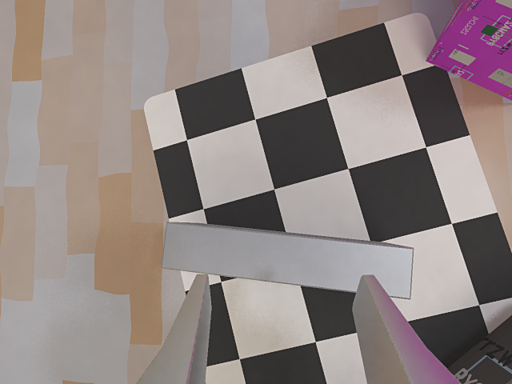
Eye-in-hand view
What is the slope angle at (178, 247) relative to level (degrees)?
~0°
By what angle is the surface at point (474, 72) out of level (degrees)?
~90°
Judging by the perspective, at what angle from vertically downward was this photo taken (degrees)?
~10°
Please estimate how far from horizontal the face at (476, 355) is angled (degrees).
~90°
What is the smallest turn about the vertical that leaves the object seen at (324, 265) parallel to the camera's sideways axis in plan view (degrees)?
~6°
